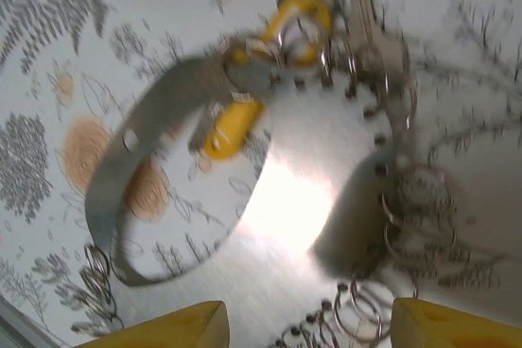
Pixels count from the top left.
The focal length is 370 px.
the yellow-gold key located at <225, 140> offset from gripper (L/R) = Left by 3.3 centimeters
the silver key located at <369, 41> vertical alignment error from the gripper's centerline, hand camera = Up by 6.0 centimeters
the silver key located at <369, 41> left-right offset from the gripper axis = Right by 2.2 centimeters
fingers-to-yellow-gold key located at <225, 140> vertical offset, gripper frame = Up by 2.1 centimeters
